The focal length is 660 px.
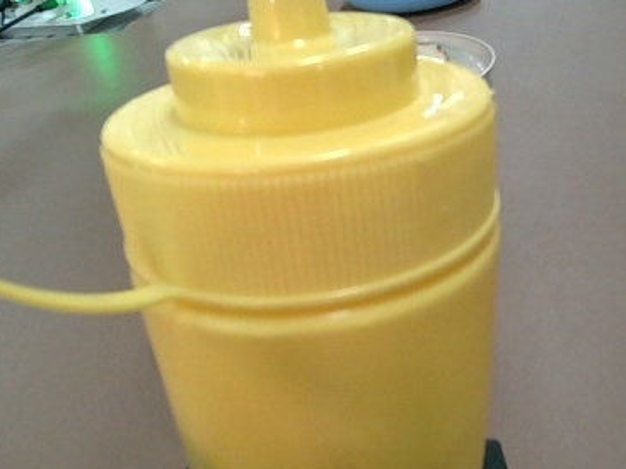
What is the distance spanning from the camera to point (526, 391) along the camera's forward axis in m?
0.298

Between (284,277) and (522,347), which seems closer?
(284,277)

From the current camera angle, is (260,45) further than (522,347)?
No

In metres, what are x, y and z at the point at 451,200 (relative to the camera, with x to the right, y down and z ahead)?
(0.018, -0.004, 0.085)

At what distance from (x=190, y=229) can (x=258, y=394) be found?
25mm

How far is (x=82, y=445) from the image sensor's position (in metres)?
0.328

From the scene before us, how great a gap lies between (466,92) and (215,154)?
3.6 cm

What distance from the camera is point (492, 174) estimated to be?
0.300ft

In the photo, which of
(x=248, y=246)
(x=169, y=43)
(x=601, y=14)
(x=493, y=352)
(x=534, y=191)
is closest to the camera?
(x=248, y=246)

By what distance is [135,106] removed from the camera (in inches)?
3.89

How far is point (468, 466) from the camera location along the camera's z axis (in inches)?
4.38

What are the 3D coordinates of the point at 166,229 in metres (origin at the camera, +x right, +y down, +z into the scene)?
(-0.018, -0.001, 0.086)

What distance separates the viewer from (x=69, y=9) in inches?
41.67

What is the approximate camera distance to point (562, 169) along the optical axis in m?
0.459

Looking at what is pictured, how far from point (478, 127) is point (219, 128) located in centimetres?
3.4

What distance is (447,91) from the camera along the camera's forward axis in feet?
0.300

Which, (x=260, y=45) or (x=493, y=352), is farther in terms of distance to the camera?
(x=493, y=352)

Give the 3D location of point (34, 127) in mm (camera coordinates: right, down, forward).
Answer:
(-284, -111, 721)

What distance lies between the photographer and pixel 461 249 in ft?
0.289

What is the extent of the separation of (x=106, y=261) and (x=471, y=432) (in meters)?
0.394

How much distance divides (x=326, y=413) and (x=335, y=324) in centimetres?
1.5

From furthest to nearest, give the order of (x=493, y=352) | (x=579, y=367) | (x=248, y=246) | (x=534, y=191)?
1. (x=534, y=191)
2. (x=493, y=352)
3. (x=579, y=367)
4. (x=248, y=246)

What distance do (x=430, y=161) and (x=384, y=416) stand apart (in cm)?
3.7
